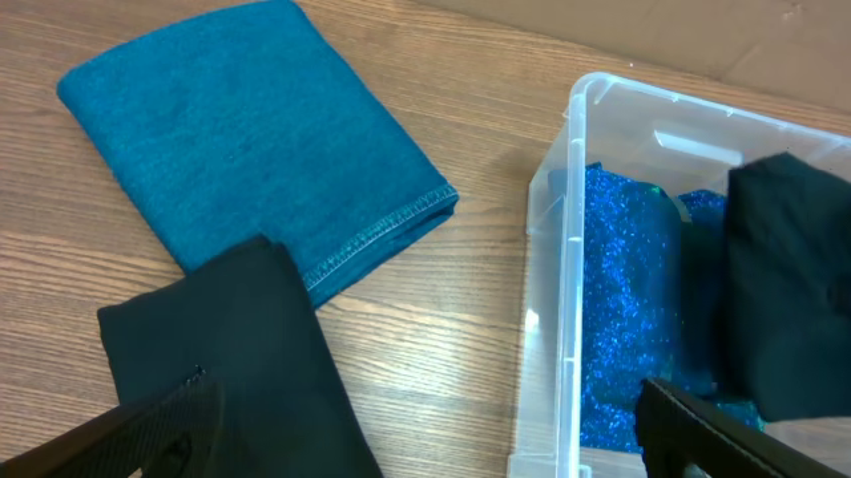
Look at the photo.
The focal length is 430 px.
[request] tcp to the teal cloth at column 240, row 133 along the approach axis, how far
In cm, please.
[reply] 29.7 cm or so.
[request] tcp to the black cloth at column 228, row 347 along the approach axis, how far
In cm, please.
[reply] 15.3 cm or so.
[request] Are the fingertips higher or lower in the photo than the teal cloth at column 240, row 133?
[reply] The fingertips are lower in the photo.
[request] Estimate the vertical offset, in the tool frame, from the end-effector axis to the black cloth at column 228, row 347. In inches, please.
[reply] Move 4.6 in down.
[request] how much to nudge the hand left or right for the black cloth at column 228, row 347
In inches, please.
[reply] Should be 5.2 in left.
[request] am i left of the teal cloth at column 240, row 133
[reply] no
